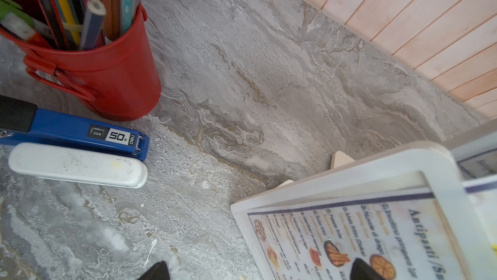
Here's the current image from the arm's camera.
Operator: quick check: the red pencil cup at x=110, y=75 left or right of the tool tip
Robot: Left
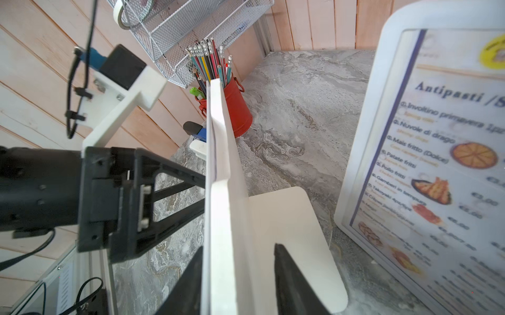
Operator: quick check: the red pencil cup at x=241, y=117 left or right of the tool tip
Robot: Left
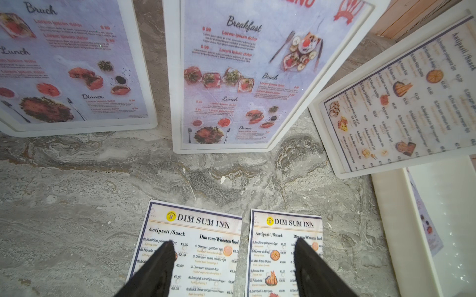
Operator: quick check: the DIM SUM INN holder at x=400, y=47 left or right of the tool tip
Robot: Right
